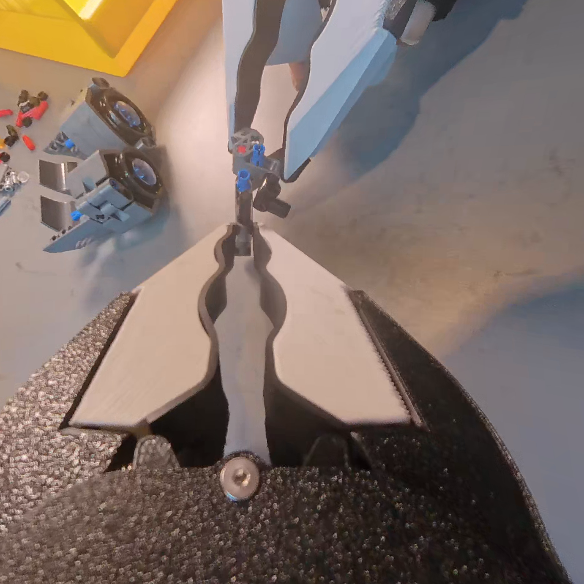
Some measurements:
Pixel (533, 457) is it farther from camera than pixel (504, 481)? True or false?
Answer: True.
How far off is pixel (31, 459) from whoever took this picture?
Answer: 0.055 m.
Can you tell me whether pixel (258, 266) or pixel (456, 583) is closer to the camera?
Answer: Pixel (456, 583).
